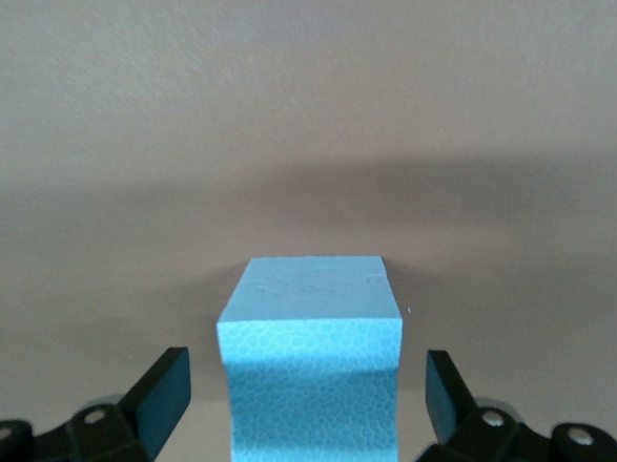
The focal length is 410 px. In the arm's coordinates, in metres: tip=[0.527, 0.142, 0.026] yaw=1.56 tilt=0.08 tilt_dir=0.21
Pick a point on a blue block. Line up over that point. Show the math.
Blue block: at (313, 362)
Where the gripper would land: (312, 359)
Error right in the image ≈ 0.002 m
Error up in the image ≈ 0.017 m
Image right, in the arm's axes = (cos(yaw), sin(yaw)) = (cos(1.56), sin(1.56)) = (0.011, 1.000)
Image up, in the arm's axes = (-sin(yaw), cos(yaw)) = (-1.000, 0.011)
Move = error right × image right + error up × image up = 0.002 × (0.011, 1.000) + 0.017 × (-1.000, 0.011) = (-0.017, 0.002) m
Goal = tip + move = (0.527, 0.142) + (-0.017, 0.002) = (0.510, 0.144) m
Distance to move = √((-0.017)² + 0.002²) = 0.017 m
Lined up already (within 0.02 m)? 0.017 < 0.02, so yes
